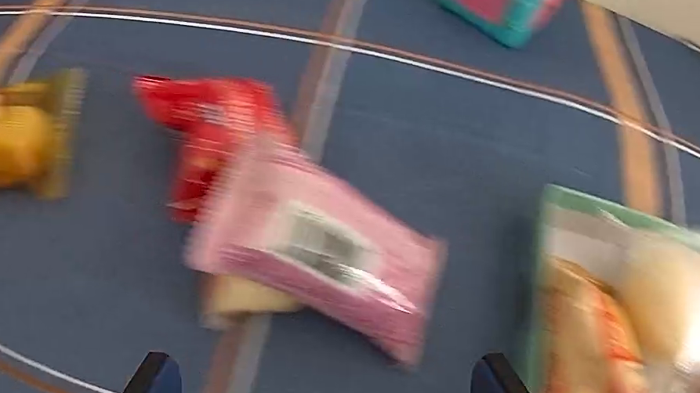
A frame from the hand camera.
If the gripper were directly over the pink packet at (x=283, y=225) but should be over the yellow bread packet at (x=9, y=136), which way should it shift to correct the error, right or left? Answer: left
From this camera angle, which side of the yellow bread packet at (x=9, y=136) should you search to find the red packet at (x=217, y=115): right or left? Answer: right
